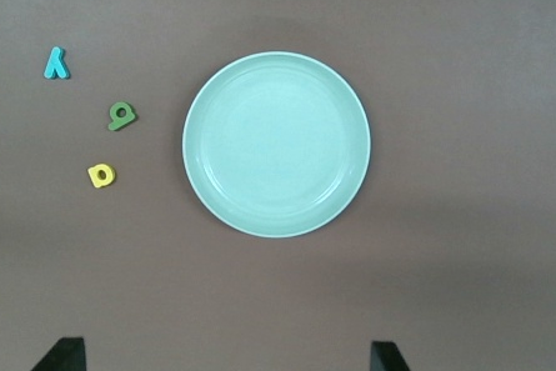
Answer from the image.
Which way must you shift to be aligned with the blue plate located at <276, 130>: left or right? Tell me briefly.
right
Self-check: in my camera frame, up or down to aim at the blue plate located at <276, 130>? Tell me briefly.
In the picture, up.
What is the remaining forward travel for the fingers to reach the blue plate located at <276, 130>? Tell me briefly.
Around 375 mm forward.
